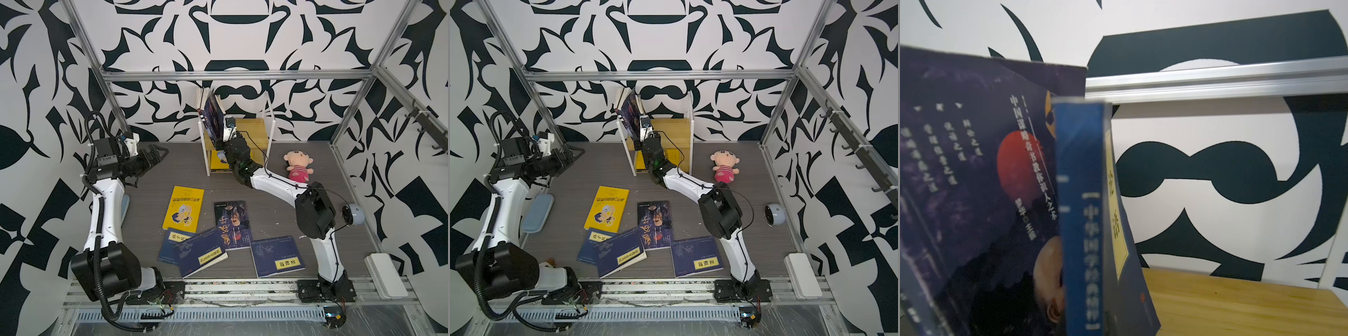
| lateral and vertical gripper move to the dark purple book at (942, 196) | 5.5 cm to the left, 4.8 cm up. |
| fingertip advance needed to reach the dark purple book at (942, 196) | 1.3 cm. |
